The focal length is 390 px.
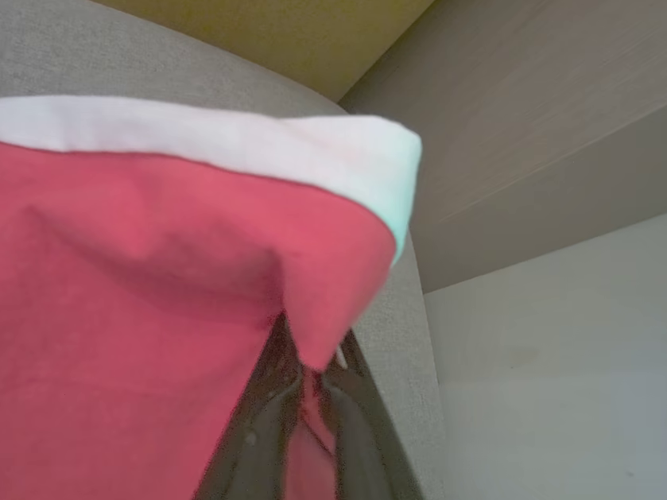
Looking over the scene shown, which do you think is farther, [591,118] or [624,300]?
[624,300]

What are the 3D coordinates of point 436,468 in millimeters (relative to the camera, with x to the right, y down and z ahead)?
(67, 140, 243)

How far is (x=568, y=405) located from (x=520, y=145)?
0.265 metres

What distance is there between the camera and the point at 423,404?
0.849 feet

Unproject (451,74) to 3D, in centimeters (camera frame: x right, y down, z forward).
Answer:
(10.6, -15.8, 37.7)

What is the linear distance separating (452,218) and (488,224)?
0.118ft

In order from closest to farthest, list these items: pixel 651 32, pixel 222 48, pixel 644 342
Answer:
pixel 651 32 → pixel 222 48 → pixel 644 342

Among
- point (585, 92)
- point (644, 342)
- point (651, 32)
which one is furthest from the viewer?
point (644, 342)

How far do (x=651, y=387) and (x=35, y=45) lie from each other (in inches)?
21.02

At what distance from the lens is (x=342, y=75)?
0.392 meters

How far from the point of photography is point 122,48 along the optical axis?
0.233 metres

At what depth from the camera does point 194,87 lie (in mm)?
254

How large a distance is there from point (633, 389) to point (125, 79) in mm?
487

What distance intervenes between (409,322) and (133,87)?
0.760 ft

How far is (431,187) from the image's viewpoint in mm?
397

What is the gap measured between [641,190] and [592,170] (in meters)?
0.066

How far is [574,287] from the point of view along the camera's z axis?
1.345 feet

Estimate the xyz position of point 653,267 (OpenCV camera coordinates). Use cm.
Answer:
(30.9, 1.7, 39.0)

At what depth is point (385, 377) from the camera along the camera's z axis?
24.6cm

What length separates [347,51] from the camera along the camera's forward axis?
0.367 meters

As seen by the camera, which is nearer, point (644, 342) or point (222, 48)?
point (222, 48)

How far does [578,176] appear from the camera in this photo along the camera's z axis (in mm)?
316
